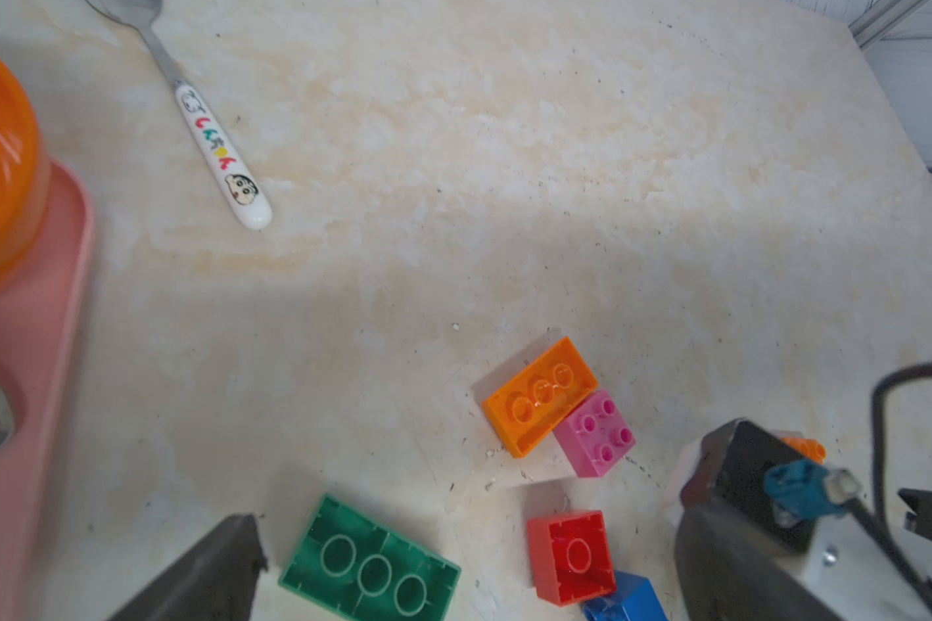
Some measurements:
How much distance separates the camera from the long green brick seen at 368,571? Write numbers in words.
Answer: One hundred seventy-five millimetres
Determine the physical width of the pink brick seen at 593,433. Write numbers in words.
Answer: Thirty-seven millimetres
Tell me the distance from the viewpoint to the pink brick seen at 593,433. Write numbers in words.
Answer: Two hundred twenty-nine millimetres
